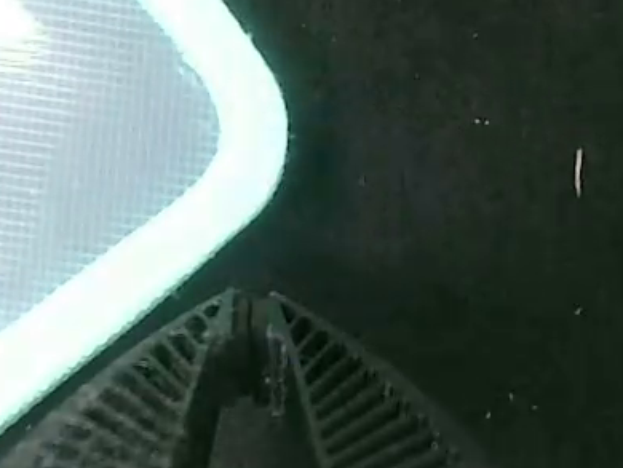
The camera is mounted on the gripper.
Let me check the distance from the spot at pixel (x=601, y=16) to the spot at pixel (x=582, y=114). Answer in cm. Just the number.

2.5

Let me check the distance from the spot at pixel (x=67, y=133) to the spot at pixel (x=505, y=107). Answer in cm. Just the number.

10.3

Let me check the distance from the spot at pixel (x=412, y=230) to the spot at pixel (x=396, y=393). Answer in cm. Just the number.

7.2

